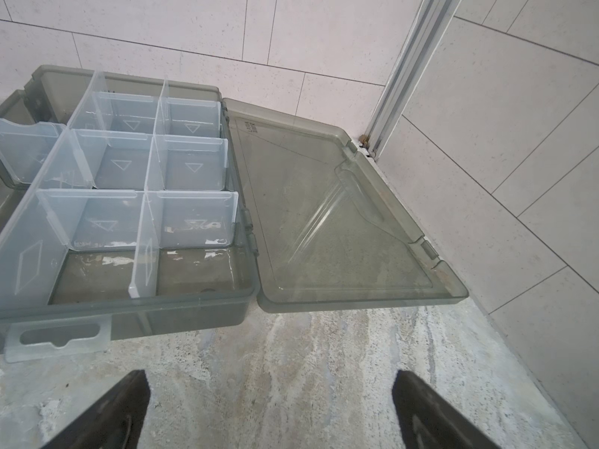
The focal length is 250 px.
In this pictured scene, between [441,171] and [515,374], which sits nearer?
[515,374]

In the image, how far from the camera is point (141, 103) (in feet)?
0.849

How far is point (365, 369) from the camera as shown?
189mm

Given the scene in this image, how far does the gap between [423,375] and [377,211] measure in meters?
0.188

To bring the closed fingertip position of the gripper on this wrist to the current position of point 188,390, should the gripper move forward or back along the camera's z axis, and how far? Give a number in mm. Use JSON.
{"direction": "forward", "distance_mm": 54}

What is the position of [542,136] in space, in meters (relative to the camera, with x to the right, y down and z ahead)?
(0.238, -0.081, 0.289)

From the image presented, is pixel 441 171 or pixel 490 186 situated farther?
pixel 441 171

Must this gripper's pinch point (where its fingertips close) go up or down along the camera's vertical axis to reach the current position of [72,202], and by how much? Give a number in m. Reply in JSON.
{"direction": "up", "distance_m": 0.070}

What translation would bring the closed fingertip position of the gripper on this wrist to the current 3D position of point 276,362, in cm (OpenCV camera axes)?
(-0.4, 3.5, 8.2)

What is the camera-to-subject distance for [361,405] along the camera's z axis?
0.558 ft

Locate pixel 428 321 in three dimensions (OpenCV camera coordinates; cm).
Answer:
(11.5, 8.4, 24.0)

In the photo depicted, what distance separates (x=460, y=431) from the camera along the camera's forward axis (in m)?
0.066

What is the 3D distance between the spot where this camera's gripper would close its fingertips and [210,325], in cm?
9.2

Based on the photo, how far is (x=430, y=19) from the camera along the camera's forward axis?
1.326 ft

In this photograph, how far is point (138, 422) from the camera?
0.075m

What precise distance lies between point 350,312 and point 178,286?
0.472 ft

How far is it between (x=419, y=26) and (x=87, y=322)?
0.521 m

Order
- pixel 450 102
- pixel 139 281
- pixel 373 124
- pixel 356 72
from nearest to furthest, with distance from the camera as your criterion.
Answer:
pixel 139 281
pixel 450 102
pixel 356 72
pixel 373 124

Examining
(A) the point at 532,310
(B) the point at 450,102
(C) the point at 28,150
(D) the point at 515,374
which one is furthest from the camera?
(B) the point at 450,102

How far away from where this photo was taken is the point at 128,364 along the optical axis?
142 millimetres

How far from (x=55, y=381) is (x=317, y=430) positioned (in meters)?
0.159

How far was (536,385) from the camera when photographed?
0.781ft

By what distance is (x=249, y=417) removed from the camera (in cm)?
14.5

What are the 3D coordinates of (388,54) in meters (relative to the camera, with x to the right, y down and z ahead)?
(0.138, -0.254, 0.444)

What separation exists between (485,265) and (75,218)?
0.403 metres

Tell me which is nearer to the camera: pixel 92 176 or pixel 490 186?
pixel 92 176

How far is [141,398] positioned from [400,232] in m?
0.307
